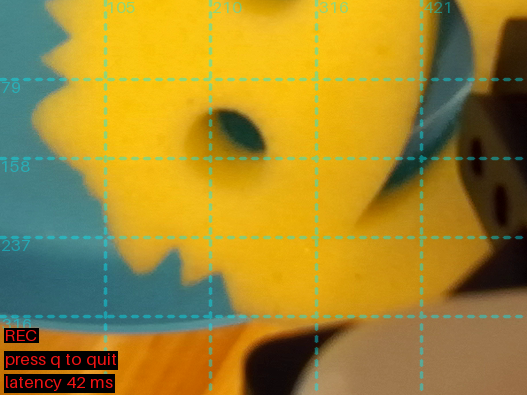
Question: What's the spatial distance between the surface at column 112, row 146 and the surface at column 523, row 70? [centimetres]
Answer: around 8.2 cm

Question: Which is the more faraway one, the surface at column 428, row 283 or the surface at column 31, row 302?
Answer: the surface at column 31, row 302

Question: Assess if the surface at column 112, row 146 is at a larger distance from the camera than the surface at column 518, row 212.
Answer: yes

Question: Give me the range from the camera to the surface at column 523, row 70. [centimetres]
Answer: around 14.6 cm

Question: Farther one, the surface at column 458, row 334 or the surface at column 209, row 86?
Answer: the surface at column 209, row 86

